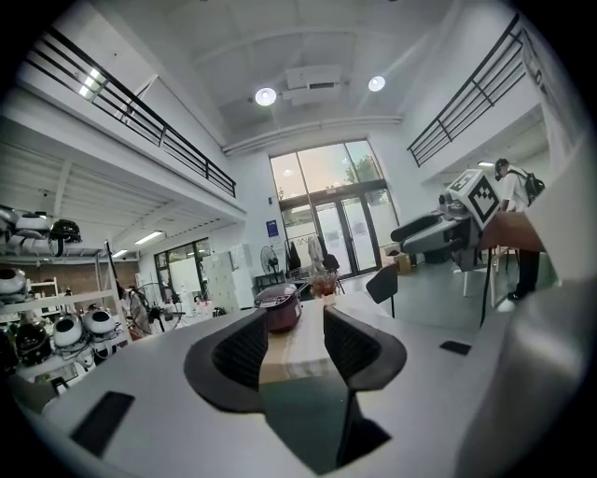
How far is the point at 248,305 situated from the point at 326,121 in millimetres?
5837

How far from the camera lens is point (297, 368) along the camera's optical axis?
46.3 centimetres

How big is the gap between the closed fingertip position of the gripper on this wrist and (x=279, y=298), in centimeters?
68.3

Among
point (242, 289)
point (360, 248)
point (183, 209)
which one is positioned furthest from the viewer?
point (360, 248)

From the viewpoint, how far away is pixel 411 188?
3.69 m

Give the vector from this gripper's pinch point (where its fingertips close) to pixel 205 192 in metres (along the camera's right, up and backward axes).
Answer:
(-1.698, 0.937, -2.228)

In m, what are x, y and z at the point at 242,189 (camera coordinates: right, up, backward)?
(-1.656, 1.577, -4.118)

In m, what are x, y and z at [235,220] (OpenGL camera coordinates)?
(-1.653, 0.518, -3.726)

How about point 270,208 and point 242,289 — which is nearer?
point 242,289

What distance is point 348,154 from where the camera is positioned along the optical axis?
4.24 m

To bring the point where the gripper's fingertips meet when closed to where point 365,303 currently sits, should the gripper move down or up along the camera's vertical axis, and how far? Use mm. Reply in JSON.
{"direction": "down", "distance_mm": 377}

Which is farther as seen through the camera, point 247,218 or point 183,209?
point 247,218

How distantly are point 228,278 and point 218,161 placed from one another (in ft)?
11.07

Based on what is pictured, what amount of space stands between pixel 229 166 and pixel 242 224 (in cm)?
214.7

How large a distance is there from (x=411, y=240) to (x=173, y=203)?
128.37 inches

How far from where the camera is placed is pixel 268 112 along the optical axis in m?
3.65

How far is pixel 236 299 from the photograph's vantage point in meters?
3.48

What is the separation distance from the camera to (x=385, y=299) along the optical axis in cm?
135.6

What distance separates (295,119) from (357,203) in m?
3.50

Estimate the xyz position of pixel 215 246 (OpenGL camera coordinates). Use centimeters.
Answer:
(-247.0, -23.5, -406.6)

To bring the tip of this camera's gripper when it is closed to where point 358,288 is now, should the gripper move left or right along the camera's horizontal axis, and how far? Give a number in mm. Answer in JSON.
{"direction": "right", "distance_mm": 1514}

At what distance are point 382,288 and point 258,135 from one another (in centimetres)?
488.9

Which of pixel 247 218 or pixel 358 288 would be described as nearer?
pixel 358 288

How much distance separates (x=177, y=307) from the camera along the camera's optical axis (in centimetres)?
386.4

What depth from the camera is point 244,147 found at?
12.864 ft

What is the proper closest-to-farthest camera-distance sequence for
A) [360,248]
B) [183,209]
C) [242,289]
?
1. [183,209]
2. [242,289]
3. [360,248]

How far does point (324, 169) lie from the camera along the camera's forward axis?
13.964ft
